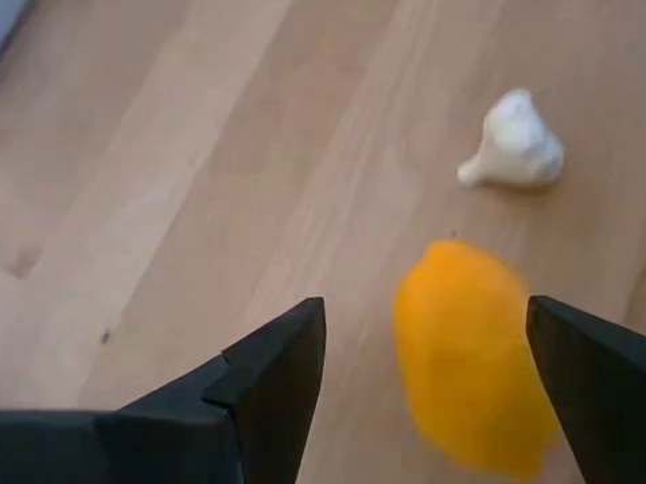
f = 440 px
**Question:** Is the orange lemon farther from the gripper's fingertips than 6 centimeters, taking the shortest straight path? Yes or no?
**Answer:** no

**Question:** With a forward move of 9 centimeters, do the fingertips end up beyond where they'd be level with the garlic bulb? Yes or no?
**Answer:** yes

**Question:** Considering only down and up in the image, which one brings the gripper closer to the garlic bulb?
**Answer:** up

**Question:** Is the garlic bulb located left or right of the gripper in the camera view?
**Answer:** right

